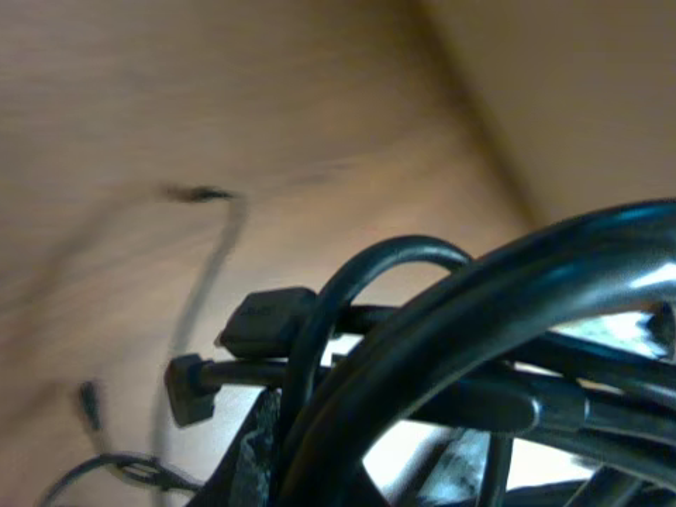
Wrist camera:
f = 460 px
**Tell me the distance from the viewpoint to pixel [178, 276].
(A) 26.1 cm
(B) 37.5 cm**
B

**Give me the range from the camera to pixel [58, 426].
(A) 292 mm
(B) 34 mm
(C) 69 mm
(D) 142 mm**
A

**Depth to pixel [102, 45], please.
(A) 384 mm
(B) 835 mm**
A

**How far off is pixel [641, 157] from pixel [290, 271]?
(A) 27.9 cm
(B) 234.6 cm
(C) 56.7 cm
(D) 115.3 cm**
C

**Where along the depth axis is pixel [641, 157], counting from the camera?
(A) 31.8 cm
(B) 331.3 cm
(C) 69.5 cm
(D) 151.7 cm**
C

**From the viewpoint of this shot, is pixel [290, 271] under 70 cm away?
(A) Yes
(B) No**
A

